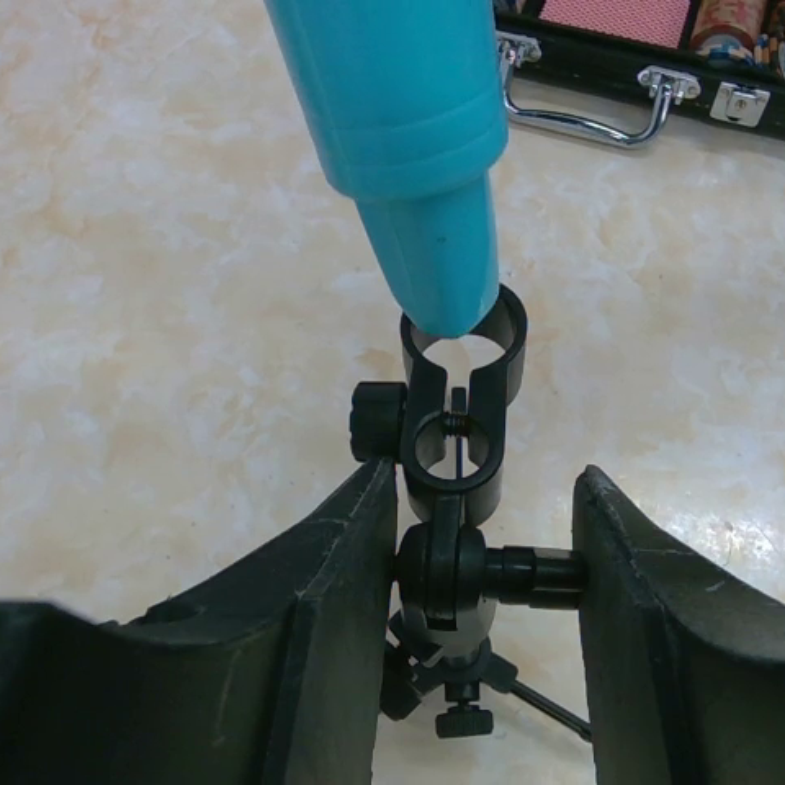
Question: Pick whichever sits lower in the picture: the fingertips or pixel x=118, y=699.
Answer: pixel x=118, y=699

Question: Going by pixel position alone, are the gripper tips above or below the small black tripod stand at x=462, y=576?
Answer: above

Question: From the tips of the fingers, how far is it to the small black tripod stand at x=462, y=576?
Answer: ~2.5 cm

